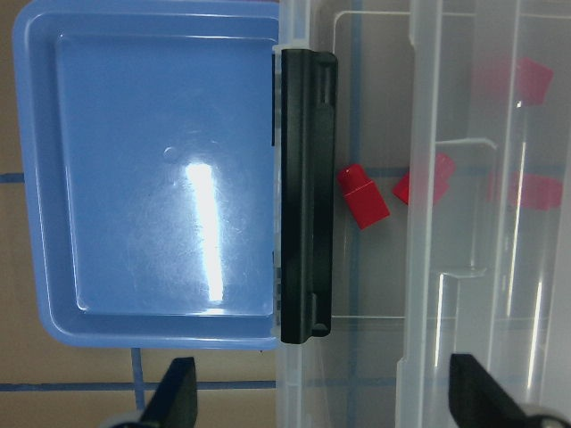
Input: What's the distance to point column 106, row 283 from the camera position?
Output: About 43.3 cm.
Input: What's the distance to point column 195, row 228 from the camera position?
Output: About 42.1 cm.
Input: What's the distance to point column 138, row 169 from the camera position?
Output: About 40.7 cm.
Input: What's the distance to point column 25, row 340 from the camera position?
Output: About 44.7 cm.
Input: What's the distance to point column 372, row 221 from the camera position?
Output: About 38.3 cm.
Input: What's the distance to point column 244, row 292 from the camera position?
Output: About 43.6 cm.
